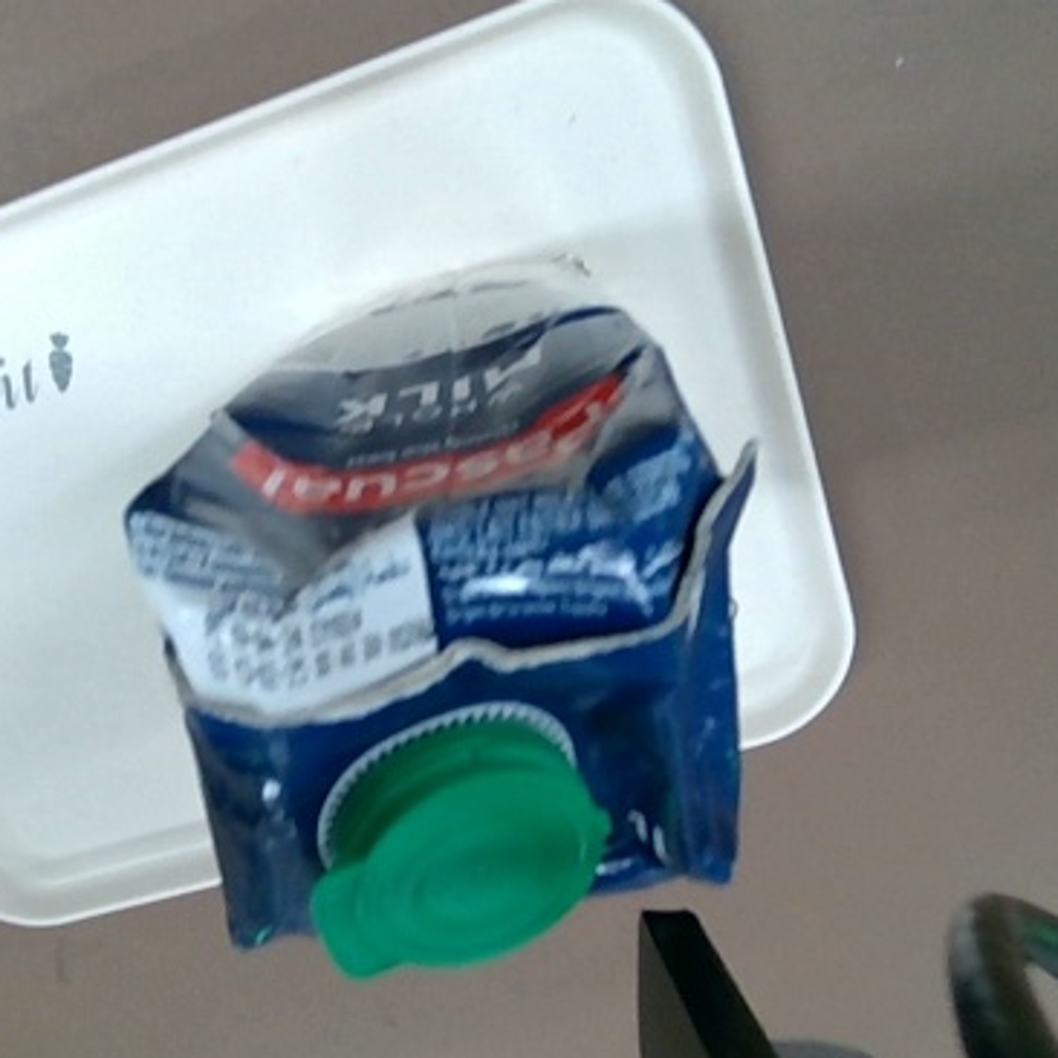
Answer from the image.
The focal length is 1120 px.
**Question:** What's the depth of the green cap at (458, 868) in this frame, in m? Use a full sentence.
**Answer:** Along the camera's viewing axis, the green cap at (458, 868) is 0.120 metres out.

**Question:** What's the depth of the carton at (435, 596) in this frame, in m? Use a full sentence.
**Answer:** Along the camera's viewing axis, the carton at (435, 596) is 0.119 metres out.

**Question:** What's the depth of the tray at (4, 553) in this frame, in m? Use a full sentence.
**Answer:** Along the camera's viewing axis, the tray at (4, 553) is 0.336 metres out.

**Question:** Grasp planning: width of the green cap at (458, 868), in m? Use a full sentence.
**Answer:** Edge to edge, the green cap at (458, 868) spans 0.035 metres.

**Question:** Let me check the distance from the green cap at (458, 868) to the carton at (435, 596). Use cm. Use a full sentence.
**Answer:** Taking depth into account, the green cap at (458, 868) and the carton at (435, 596) are 2.9 centimetres apart.

